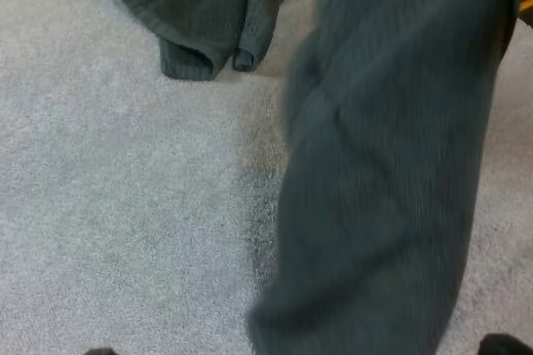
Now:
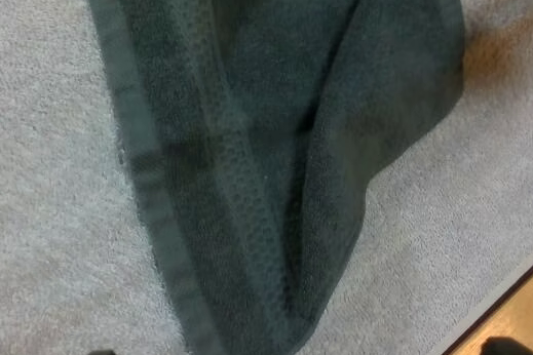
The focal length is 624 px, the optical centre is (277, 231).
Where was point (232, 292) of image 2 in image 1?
out of view
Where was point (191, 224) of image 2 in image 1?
out of view
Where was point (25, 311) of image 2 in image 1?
out of view
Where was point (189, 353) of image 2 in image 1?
out of view
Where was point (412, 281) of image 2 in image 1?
out of view
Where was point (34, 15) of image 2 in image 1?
[124, 316]
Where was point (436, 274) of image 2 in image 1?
out of view
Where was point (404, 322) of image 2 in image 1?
out of view
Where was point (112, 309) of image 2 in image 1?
out of view
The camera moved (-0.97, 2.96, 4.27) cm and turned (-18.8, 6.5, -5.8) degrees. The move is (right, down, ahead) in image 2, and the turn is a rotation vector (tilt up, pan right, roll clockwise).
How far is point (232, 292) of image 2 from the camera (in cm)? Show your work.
Match in image 1: out of view, so can't triangulate
Depth ≈ 35.3 cm
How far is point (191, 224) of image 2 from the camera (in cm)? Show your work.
Match in image 1: out of view, so can't triangulate
Depth ≈ 35.4 cm
